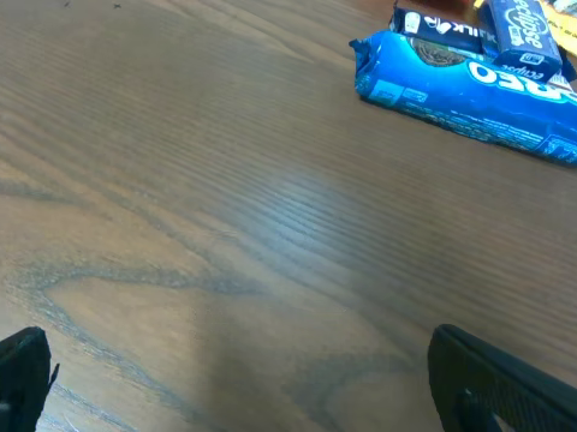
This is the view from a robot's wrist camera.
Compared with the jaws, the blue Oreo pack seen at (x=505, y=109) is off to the right.
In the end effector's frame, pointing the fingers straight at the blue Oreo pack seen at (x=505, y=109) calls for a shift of 16.6 cm right and 3.1 cm up.
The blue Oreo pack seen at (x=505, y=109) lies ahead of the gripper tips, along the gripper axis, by 17.2 cm.
